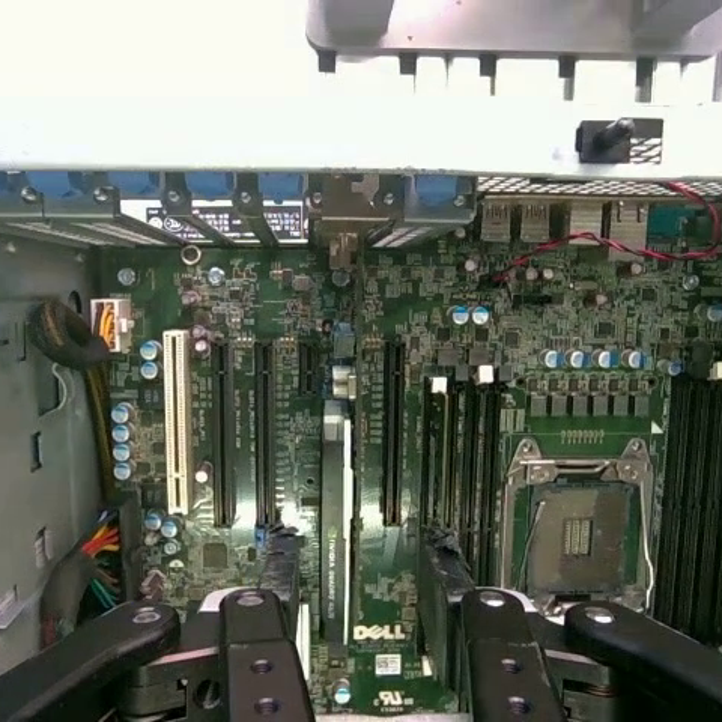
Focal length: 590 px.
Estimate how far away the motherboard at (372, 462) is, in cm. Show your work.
Actual size ≈ 29.7 cm
Edge pixels: (120, 484), (719, 432)
Size in pixels = sqrt((719 - 120)^2 + (484 - 432)^2) = 601 px
Depth = focal length * actual size / size in pixels = 590 * 29.7 / 601 = 29.2 cm
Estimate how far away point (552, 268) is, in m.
0.282
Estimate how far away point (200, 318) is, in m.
0.279
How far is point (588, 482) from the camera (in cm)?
29.4
